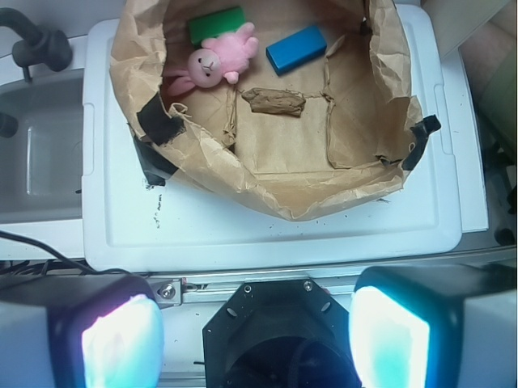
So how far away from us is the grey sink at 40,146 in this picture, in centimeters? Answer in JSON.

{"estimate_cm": 32}

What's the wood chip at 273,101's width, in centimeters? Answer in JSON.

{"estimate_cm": 3}

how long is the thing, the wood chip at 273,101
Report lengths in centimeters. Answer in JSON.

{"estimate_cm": 7}

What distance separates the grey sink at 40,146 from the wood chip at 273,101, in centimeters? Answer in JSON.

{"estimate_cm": 29}

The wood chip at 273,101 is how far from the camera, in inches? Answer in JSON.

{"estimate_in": 11}

